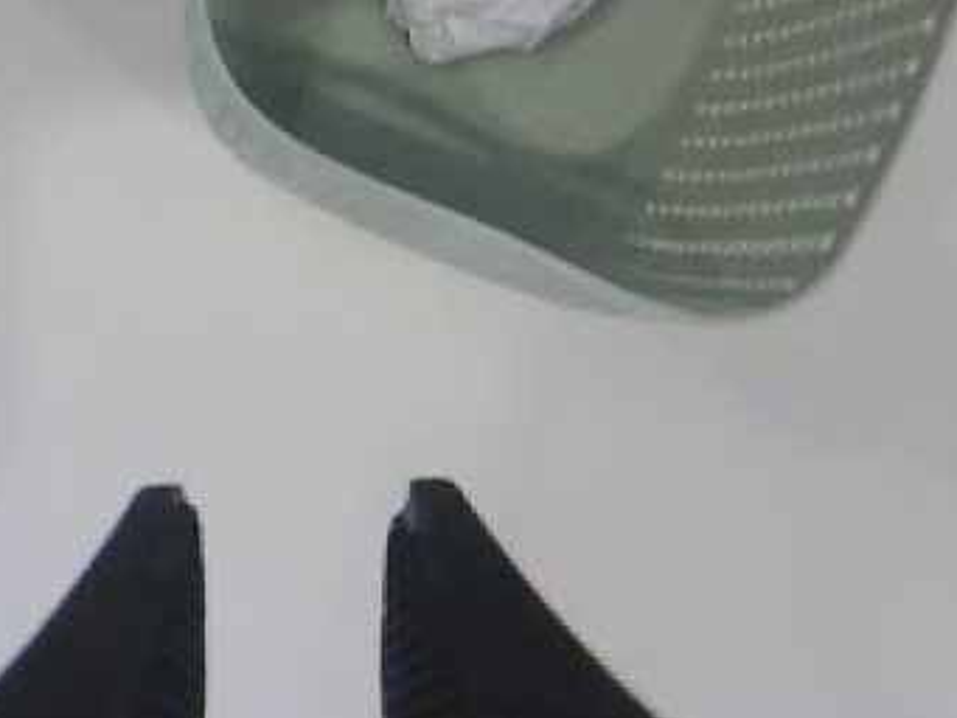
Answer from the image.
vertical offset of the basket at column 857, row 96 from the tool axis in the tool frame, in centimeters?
Down 2.6 cm.
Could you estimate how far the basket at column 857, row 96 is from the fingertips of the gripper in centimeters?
23.2 cm.
